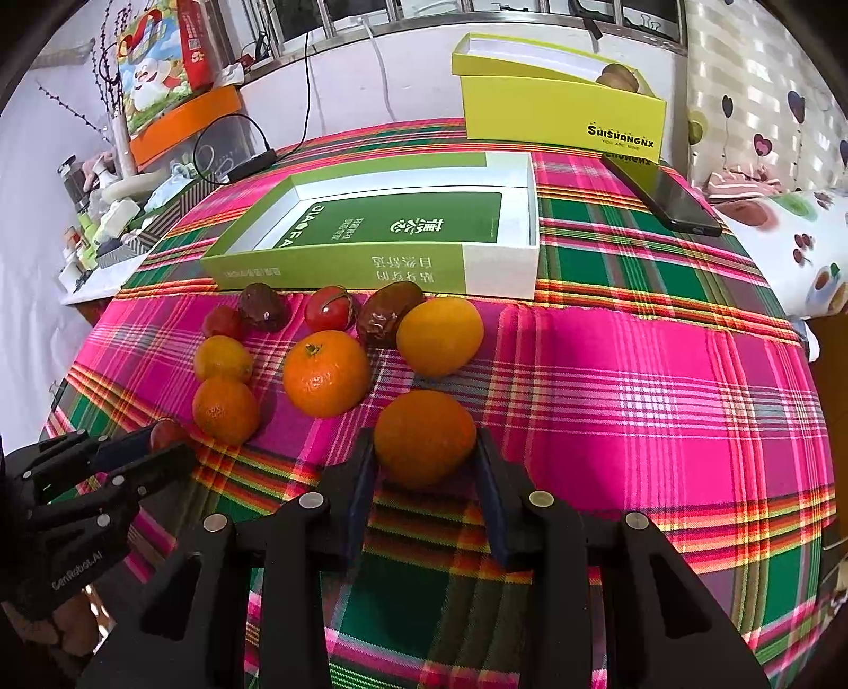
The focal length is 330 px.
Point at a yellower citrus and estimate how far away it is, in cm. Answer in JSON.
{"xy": [440, 335], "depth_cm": 13.5}
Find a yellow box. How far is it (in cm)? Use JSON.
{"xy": [562, 117], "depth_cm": 30.3}
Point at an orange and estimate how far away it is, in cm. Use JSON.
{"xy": [424, 438], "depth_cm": 10.0}
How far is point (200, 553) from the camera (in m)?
0.052
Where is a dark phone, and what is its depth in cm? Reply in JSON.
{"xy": [663, 199], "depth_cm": 21.4}
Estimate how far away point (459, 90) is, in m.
0.467
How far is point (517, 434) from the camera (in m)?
0.130
